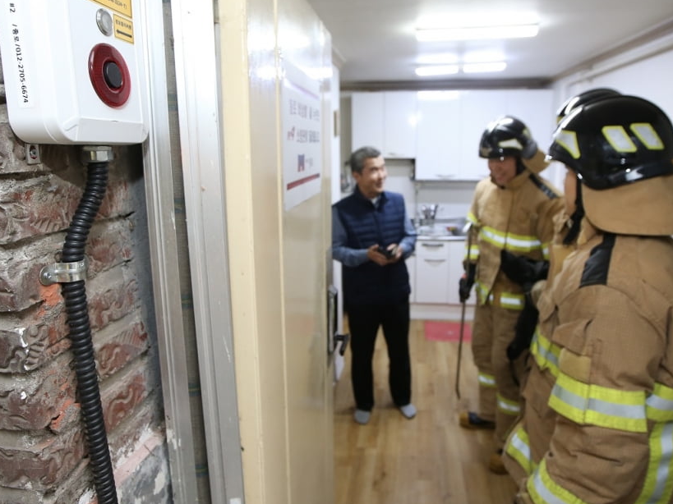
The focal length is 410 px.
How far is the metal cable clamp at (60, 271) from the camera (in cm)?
46.5
